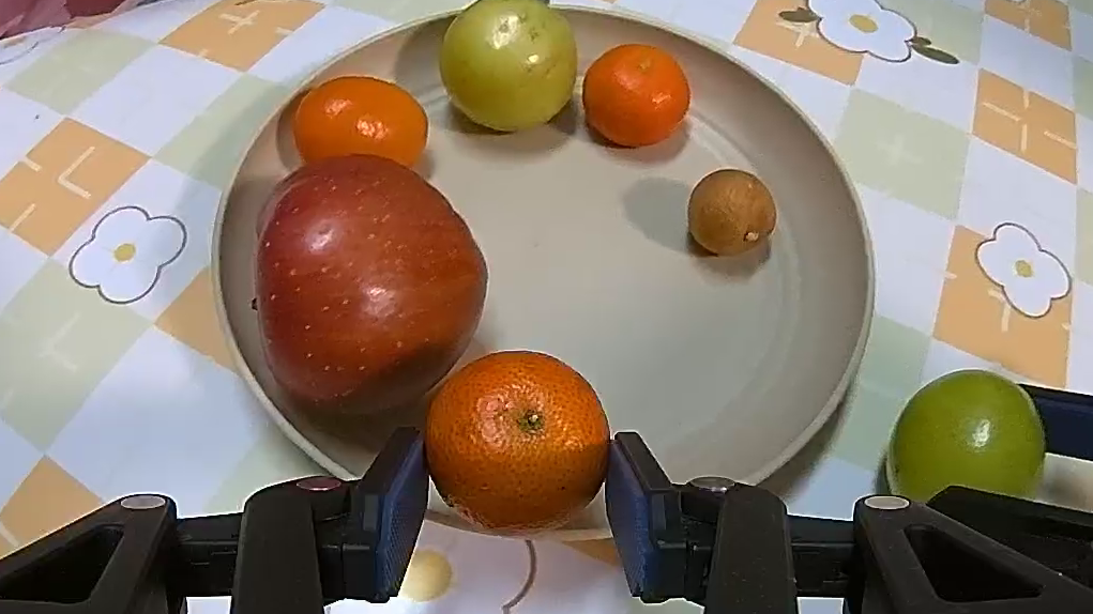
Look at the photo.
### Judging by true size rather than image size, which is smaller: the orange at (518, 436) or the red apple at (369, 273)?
The orange.

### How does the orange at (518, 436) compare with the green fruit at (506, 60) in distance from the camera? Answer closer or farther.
Closer.

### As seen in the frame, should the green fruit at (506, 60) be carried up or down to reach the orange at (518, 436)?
Down.

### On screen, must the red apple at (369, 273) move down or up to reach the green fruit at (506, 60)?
Up.

